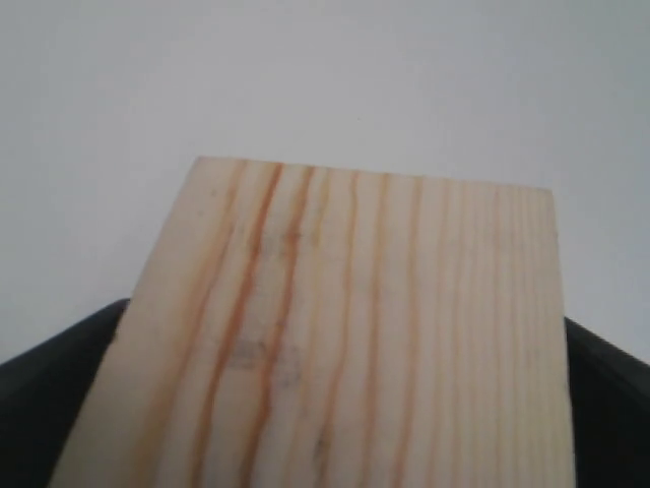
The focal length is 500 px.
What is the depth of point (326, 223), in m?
0.102
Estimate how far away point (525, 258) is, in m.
0.095
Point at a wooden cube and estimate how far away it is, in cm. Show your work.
Position in the image: (335, 336)
Endpoints: (120, 322), (563, 322)
Size in pixels = 563 - 120 = 443 px
Actual size ≈ 7.9 cm
Depth = focal length · actual size / size in pixels = 500 · 7.9 / 443 = 8.9 cm
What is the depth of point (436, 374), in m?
0.084
